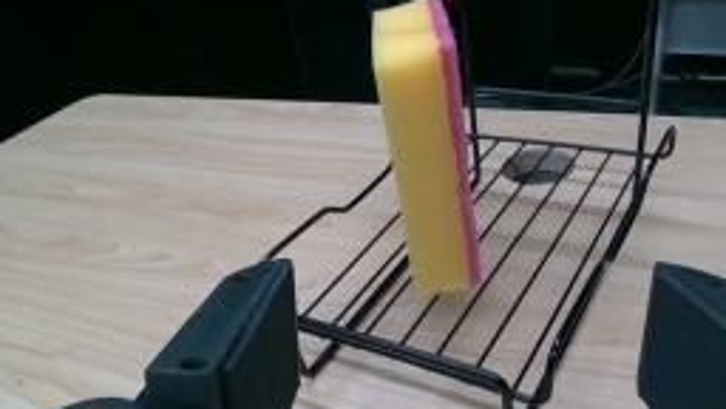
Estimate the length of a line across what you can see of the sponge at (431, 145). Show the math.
Actual size ≈ 2.8 cm
Endpoints: (392, 150), (465, 141)
Size in pixels = √((465 − 392)² + (150 − 141)²) = 74 px
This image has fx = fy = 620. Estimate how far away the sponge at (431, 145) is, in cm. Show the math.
Distance from the camera = focal length × actual size ÷ size in pixels = 620 × 2.8 ÷ 74 = 23.5 cm
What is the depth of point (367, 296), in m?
0.343
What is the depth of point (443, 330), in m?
0.315
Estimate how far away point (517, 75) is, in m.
1.574
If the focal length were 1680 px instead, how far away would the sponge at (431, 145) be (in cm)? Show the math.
Distance from the camera = focal length × actual size ÷ size in pixels = 1680 × 2.8 ÷ 74 = 63.6 cm
